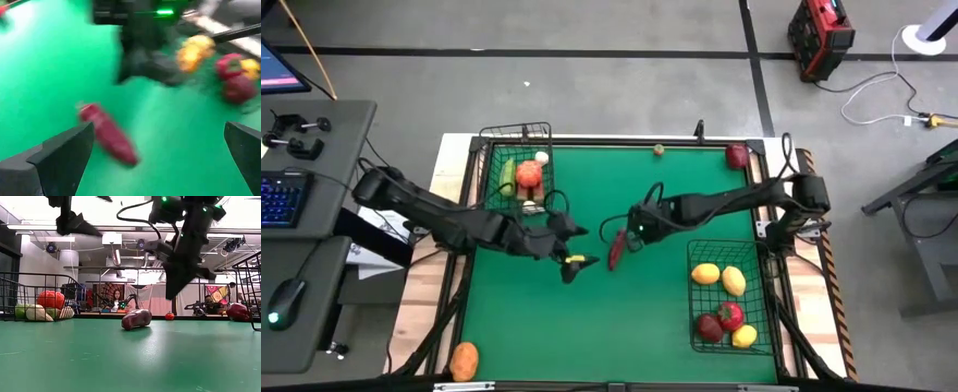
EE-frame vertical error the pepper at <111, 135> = 9.7 cm down
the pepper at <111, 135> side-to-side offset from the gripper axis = 6.7 cm left
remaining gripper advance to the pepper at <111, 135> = 15.3 cm
